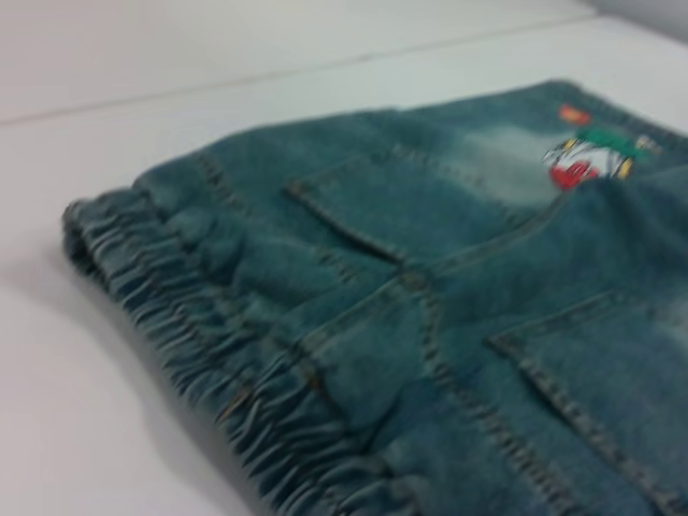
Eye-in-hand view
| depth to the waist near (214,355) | 26.7cm |
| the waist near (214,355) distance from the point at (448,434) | 10.0cm |
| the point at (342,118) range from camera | 45.2cm |
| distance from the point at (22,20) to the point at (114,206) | 31.2cm |
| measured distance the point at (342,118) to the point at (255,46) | 16.2cm |
